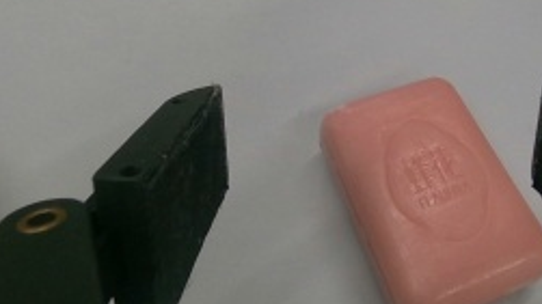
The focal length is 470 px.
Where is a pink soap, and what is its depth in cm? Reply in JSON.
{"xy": [458, 244], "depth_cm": 14.2}
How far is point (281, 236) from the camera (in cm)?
16.8
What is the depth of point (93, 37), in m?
0.213
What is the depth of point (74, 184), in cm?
17.5
